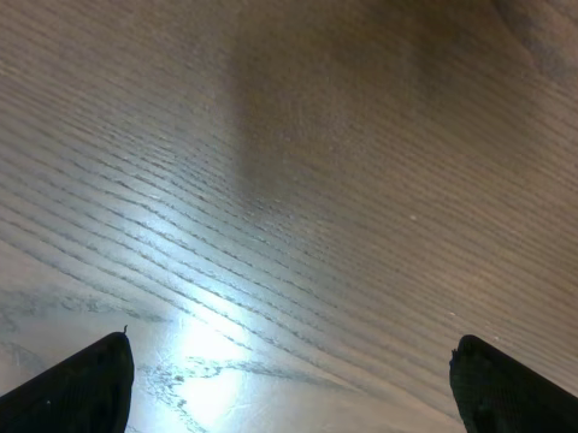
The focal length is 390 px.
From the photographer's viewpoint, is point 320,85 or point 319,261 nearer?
point 320,85

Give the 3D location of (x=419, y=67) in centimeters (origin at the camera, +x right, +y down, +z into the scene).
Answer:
(5.7, -6.5, 16.9)

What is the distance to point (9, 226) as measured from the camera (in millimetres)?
177

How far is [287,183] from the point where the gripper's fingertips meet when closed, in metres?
0.10

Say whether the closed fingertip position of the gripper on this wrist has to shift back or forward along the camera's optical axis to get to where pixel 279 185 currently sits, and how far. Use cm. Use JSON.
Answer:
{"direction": "forward", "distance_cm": 8.4}

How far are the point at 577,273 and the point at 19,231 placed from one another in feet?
0.90

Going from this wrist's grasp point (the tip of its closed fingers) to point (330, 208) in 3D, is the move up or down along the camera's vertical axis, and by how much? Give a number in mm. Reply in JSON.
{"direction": "up", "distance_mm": 38}

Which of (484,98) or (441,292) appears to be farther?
(441,292)

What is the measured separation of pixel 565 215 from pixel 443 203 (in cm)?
6.4

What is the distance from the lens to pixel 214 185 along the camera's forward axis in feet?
0.58

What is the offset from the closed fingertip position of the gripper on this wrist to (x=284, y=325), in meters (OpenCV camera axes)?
(-0.002, 0.021, 0.103)

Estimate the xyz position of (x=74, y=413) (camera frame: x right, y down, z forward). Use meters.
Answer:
(-0.040, 0.036, 0.072)

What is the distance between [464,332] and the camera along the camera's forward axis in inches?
8.12

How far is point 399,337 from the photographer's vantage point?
0.671 feet

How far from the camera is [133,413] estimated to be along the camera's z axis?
0.683ft

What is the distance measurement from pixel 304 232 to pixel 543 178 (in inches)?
4.65

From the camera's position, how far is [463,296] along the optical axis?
0.20 meters

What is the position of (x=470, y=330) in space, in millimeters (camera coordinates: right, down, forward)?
(97, 61, 206)

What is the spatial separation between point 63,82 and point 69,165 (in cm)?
3.5

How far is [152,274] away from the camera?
0.614 feet

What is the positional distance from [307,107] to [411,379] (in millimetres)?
155

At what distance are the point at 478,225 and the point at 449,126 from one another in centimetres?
5.1

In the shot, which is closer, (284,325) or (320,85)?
(320,85)

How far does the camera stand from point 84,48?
0.16m

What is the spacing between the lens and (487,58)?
0.17 metres
